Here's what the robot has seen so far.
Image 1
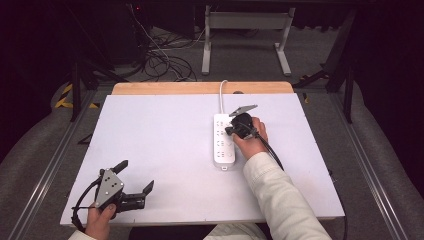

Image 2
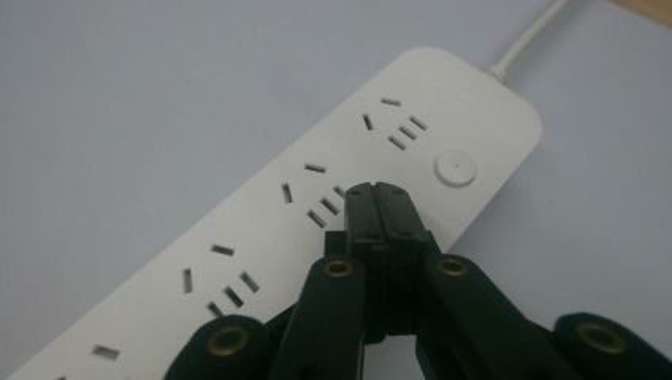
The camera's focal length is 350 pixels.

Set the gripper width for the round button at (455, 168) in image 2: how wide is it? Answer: 0.015 m
